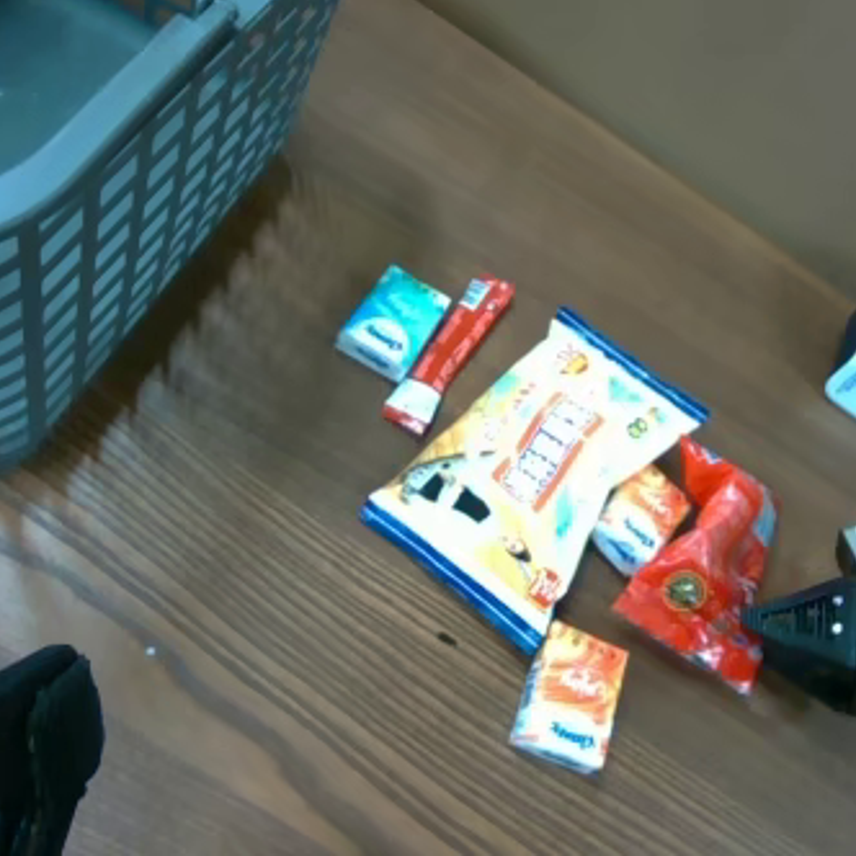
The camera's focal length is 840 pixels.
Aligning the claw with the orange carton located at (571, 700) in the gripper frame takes 3.3 centimeters to the right and 30.7 centimeters down.
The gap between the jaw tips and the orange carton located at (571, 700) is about 42.5 centimeters.
